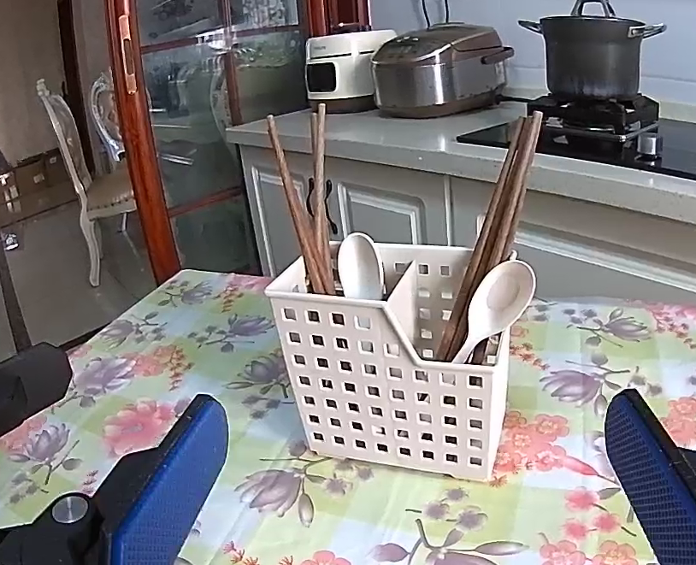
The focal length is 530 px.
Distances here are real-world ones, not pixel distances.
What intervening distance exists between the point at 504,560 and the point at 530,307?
0.33 metres

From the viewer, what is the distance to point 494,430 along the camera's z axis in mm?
337

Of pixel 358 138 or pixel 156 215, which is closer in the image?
pixel 358 138

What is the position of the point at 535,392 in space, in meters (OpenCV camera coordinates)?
(0.160, 0.097, 0.430)

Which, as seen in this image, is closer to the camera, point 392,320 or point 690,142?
point 392,320

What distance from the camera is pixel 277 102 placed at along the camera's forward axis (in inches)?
67.85

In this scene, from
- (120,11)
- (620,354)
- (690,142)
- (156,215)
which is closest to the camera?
(620,354)

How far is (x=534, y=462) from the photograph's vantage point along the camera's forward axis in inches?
14.16

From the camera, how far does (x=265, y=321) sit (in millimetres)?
605

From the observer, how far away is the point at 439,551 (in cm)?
30.6

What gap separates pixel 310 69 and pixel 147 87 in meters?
0.49

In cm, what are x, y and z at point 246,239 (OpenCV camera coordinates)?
(-35.1, -14.5, 179.9)

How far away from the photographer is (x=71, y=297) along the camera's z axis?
8.459 ft

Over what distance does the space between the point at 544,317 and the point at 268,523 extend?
357 millimetres

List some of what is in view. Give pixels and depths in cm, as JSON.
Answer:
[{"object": "cream perforated utensil basket", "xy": [390, 382], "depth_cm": 33.3}, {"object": "white spoon", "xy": [501, 297], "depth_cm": 32.5}]

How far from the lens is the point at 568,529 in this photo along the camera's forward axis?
30.0 centimetres

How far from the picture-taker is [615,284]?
72.6 cm

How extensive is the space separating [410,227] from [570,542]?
0.80 metres
